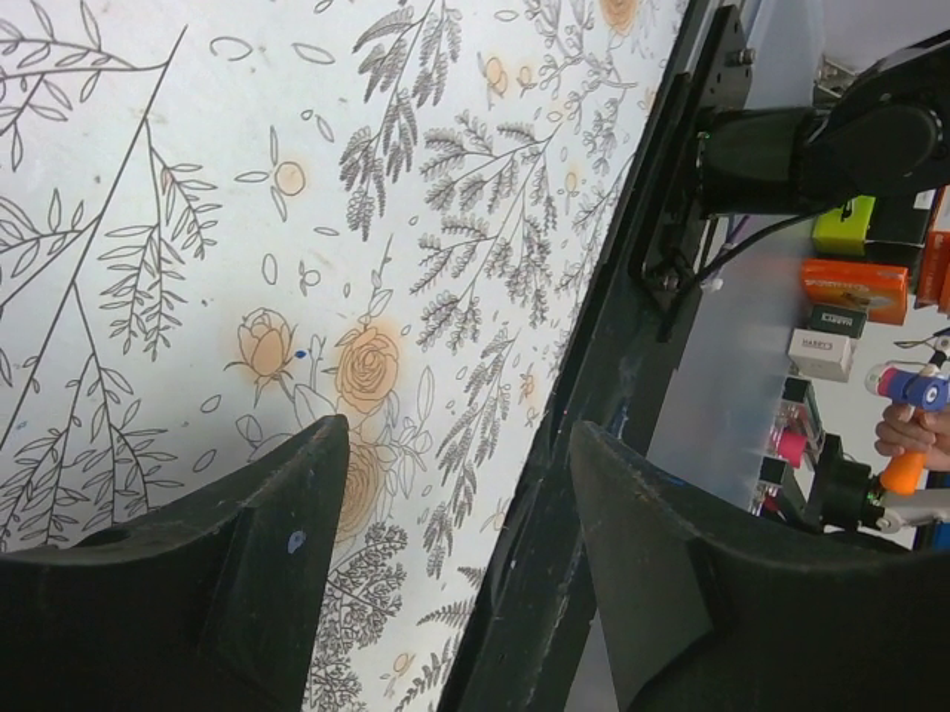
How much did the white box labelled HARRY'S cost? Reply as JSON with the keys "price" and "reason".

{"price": null, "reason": "The photo doesn't show what the box cost."}

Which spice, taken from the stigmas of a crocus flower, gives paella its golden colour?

Saffron

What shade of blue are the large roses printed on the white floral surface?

The printed roses aren't blue; they are a pale orange or peach colour.

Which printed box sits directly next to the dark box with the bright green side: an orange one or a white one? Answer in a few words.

The orange one

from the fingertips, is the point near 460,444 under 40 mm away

No.

